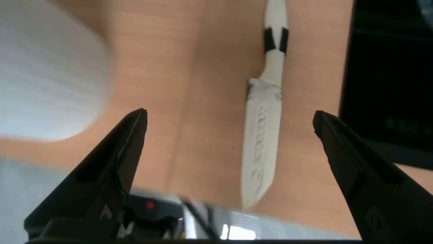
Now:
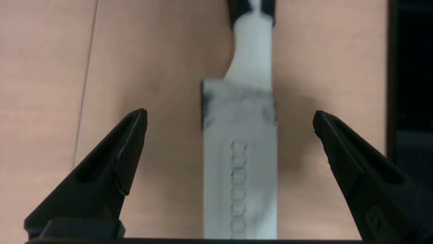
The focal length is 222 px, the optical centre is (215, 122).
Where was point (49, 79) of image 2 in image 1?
[174, 72]
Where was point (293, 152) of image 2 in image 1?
[289, 117]
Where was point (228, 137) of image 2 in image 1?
[258, 105]
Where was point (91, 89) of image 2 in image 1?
[194, 78]
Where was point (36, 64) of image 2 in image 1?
[168, 64]
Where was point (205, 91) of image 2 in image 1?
[250, 82]
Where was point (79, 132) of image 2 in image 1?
[187, 97]
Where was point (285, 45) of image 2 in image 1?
[291, 64]
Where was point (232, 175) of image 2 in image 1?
[258, 122]
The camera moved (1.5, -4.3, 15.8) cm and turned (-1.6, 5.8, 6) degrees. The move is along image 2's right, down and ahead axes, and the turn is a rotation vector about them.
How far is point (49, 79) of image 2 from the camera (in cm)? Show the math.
Same point in image 1: (174, 72)
Lens distortion: small
With the camera's turn undone = (174, 72) rotated by (1.6, -5.8, -6) degrees = (144, 70)
Disparity in x = 144 - 49 = 95 px
Pixels from centre = 144 - 215 = -71 px
Depth = (focal length * move right - pixels from centre * move ahead) / disparity = (222 * 1.5 - (-71) * 15.8) / 95 = (333 - (-1121.8)) / 95 = 1454.8 / 95 = 15.3 cm
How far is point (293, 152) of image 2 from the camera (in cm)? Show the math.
Same point in image 1: (289, 117)
Lens distortion: small
With the camera's turn undone = (289, 117) rotated by (1.6, -5.8, -6) degrees = (264, 105)
Disparity in y = 105 - 152 = -47 px
Pixels from centre = 105 - 122 = -17 px
Depth = (focal length * move down - pixels from centre * move ahead) / disparity = (222 * (-4.3) - (-17) * 15.8) / (-47) = (-954.6 - (-268.6)) / (-47) = -686 / (-47) = 14.6 cm
